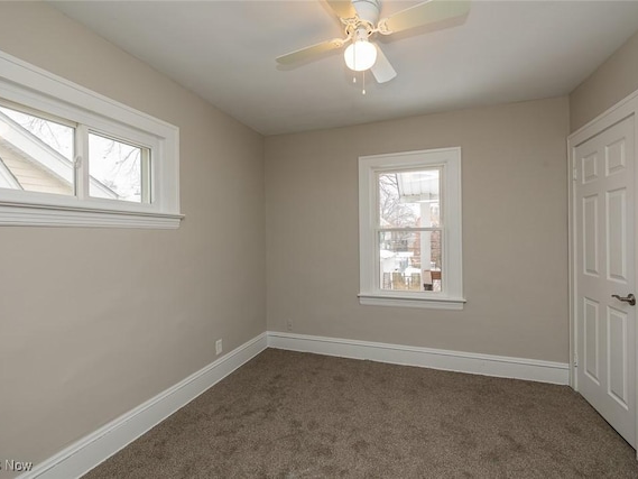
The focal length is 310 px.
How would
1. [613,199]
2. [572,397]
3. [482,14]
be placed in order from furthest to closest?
1. [572,397]
2. [613,199]
3. [482,14]

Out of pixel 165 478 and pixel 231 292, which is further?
pixel 231 292

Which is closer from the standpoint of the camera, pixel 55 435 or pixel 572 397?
pixel 55 435

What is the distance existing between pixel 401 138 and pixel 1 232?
3.04m

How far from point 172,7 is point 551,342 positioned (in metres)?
3.72

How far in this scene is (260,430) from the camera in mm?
2147

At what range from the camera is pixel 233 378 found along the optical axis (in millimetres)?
2929

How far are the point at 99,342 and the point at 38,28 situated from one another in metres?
1.73

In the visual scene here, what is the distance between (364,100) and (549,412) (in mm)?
2896

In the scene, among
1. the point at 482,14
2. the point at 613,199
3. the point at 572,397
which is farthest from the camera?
the point at 572,397

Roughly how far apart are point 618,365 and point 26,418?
346 cm

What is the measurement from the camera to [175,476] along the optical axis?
69.7 inches

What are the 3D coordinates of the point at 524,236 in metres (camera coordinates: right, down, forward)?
(1.87, -0.03, 2.77)

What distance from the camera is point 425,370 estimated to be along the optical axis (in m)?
3.02

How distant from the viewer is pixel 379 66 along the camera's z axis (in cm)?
175

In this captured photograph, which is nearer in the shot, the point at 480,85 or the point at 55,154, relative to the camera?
the point at 55,154

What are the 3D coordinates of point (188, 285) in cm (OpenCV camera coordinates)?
(-108, 38, 262)

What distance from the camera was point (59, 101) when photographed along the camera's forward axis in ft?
5.78

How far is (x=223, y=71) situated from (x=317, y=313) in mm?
2517

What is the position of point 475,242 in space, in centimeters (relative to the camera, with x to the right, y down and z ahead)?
(151, 3, 293)

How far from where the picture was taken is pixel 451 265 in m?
3.01

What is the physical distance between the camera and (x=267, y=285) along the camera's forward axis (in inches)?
148

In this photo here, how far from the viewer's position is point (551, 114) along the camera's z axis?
2670 mm
